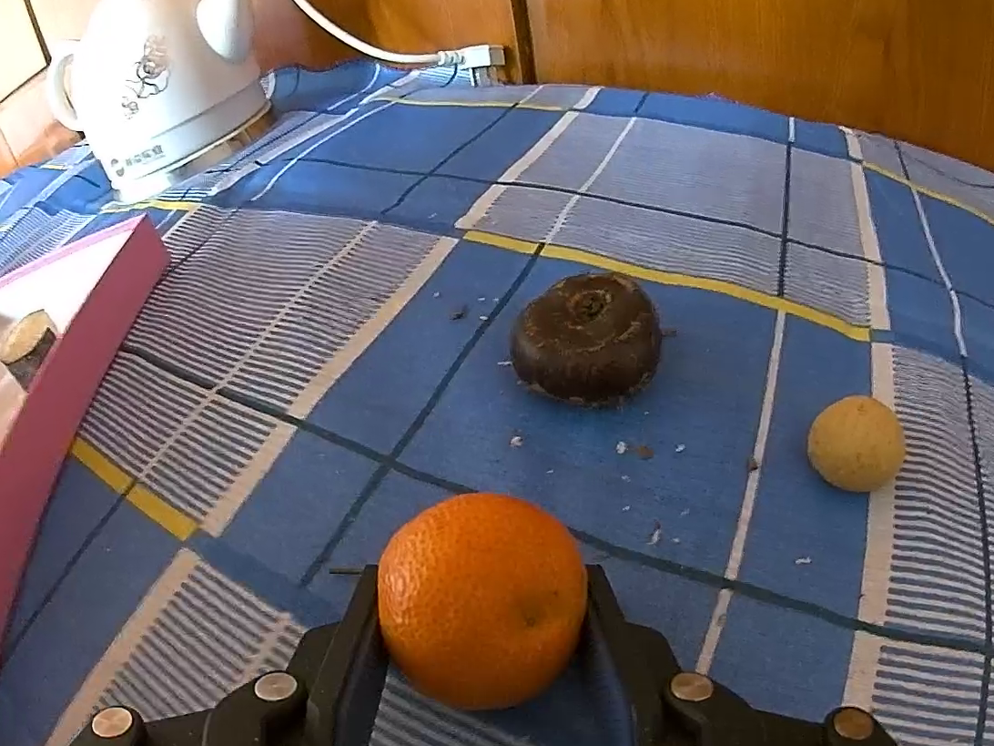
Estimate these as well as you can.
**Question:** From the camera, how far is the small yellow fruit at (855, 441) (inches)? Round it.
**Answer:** 5 in.

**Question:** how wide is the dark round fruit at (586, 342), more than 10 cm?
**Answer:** No.

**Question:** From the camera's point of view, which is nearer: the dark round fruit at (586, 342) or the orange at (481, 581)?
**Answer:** The orange.

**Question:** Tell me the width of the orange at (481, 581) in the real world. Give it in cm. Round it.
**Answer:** 4 cm.

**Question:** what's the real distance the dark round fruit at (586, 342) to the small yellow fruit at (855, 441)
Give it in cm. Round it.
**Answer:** 8 cm.

